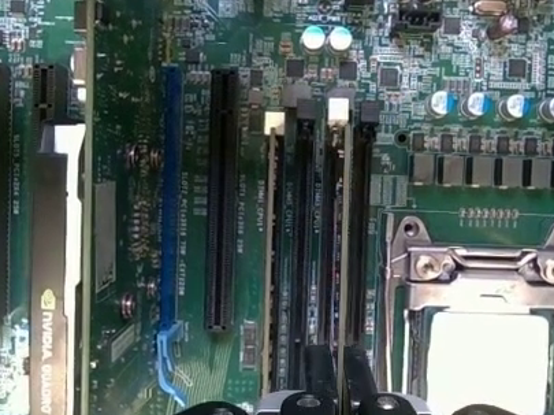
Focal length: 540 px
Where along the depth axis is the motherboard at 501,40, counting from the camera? 188 millimeters
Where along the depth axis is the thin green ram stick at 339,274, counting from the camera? 188 millimeters
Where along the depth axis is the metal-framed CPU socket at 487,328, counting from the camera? 187 millimeters
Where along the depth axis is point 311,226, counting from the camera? 190 millimeters
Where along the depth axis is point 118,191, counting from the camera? 140 millimeters
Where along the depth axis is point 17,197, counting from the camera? 195 millimeters
